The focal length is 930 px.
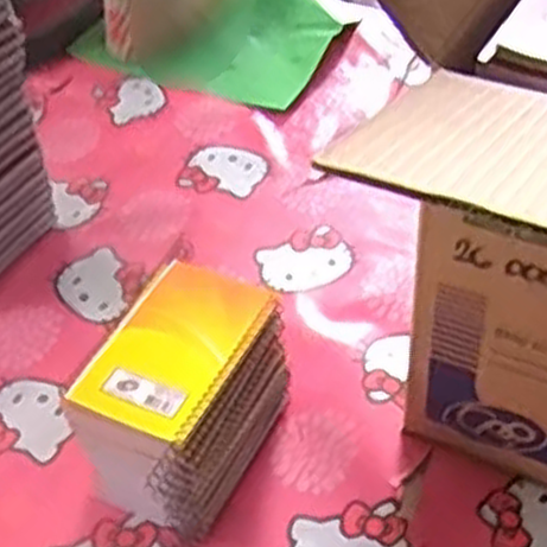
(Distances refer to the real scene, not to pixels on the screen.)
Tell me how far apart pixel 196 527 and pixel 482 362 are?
0.711ft

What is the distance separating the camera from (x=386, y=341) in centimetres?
72.4

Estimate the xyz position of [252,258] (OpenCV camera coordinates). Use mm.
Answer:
(-18, -13, 799)

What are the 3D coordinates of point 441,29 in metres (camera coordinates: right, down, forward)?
(0.083, -0.121, 0.472)

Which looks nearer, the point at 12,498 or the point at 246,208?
the point at 12,498

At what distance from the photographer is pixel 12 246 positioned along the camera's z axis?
80.1 centimetres

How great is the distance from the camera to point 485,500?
621 mm

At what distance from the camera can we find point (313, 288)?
77.4 centimetres

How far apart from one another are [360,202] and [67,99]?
34.8 centimetres

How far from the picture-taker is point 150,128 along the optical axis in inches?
37.18

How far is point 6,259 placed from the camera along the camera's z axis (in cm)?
80.0

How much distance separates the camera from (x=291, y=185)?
0.872m

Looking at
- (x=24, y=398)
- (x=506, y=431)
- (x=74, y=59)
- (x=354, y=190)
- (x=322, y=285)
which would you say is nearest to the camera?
(x=506, y=431)

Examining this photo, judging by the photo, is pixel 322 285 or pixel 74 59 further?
pixel 74 59

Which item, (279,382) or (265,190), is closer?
(279,382)

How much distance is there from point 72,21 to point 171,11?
0.429ft

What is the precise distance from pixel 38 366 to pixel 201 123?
32.3 cm

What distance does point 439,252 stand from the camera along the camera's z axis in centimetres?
53.6

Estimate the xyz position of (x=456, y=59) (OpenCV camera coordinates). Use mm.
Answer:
(91, -106, 473)

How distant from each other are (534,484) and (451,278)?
0.181 metres

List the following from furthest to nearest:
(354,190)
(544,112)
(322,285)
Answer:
1. (354,190)
2. (322,285)
3. (544,112)

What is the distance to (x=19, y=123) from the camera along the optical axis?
0.763 m

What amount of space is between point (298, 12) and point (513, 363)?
59.3cm
